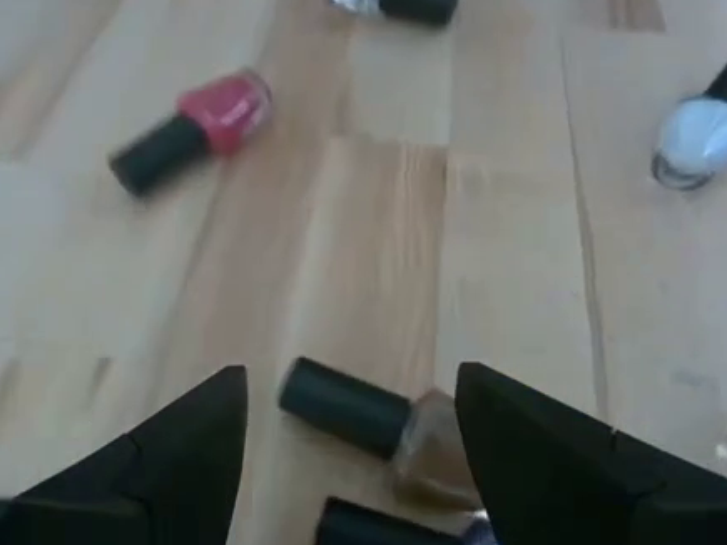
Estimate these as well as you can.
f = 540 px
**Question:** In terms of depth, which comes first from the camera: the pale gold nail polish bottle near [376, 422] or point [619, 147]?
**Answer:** the pale gold nail polish bottle near [376, 422]

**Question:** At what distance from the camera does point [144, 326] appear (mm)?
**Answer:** 163 mm

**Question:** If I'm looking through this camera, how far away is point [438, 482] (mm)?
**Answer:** 129 mm

